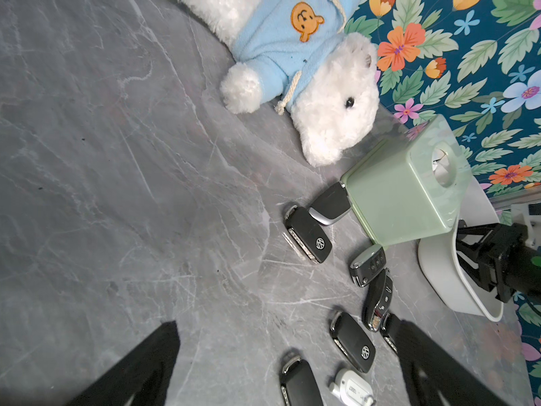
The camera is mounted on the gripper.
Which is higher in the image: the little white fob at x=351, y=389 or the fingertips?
the fingertips
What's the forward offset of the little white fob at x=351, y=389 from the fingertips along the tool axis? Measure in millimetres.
68 mm
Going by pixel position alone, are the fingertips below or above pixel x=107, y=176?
below
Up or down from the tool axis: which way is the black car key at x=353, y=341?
down
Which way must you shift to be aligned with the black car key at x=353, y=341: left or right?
right
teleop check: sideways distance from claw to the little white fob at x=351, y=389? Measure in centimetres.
right: 6.3 cm
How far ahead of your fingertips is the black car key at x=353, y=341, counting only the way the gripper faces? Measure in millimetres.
99 mm
